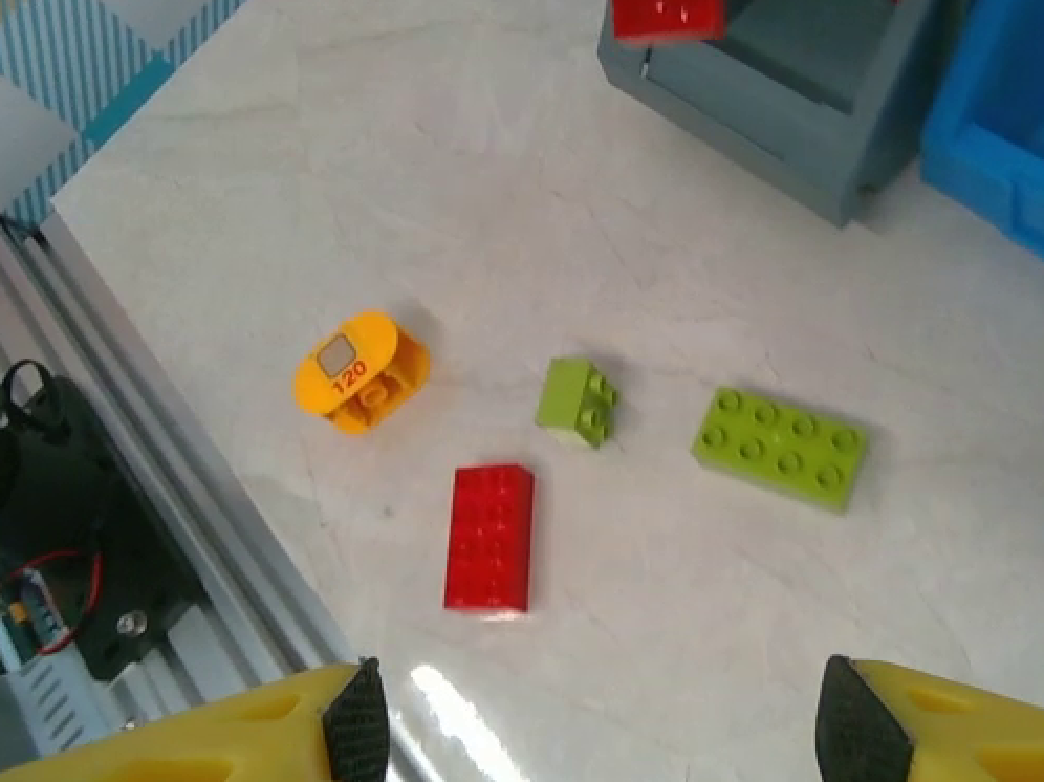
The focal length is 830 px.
Question: If the robot collected items in top-down order as shown in the photo, which of the flat red brick seen at 489,535 or the small lime brick seen at 577,401 would be collected later?
Answer: The flat red brick

Question: A scanner reads this picture one horizontal line at a time, beginning with the top line. Which of the flat red brick seen at 489,535 or the small lime brick seen at 577,401 does it reach first?
Answer: The small lime brick

